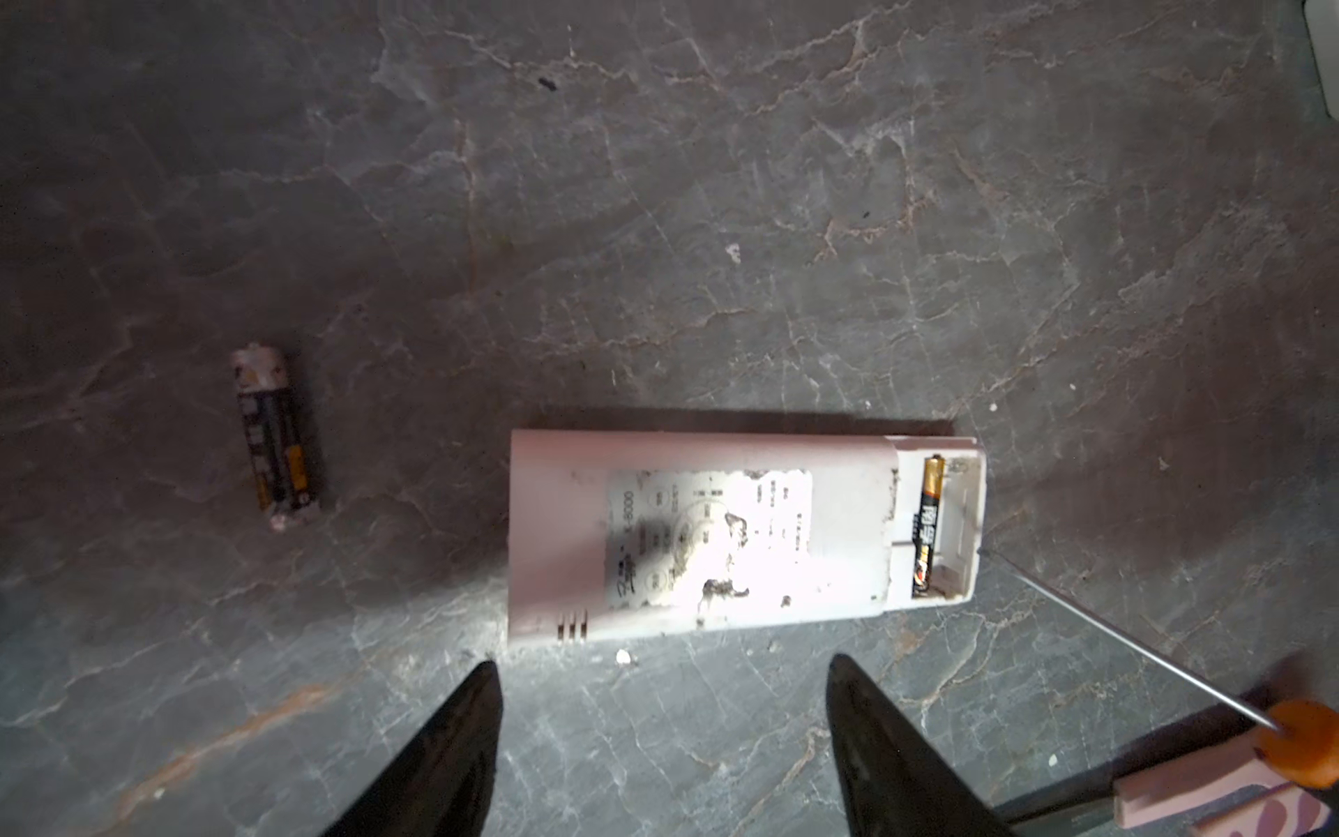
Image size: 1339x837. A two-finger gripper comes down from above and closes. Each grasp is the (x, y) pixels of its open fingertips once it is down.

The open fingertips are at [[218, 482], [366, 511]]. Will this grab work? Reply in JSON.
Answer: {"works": true}

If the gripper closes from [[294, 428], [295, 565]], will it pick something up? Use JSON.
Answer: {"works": false, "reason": "finger_hits_object"}

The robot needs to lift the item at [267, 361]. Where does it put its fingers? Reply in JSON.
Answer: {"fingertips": [[208, 449], [355, 418]]}

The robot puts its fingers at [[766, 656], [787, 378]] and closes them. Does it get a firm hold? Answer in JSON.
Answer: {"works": true}

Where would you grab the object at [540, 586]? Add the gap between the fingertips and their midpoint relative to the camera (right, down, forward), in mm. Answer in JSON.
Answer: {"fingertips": [[756, 642], [773, 395]], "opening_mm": 76, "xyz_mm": [32, 32, 151]}

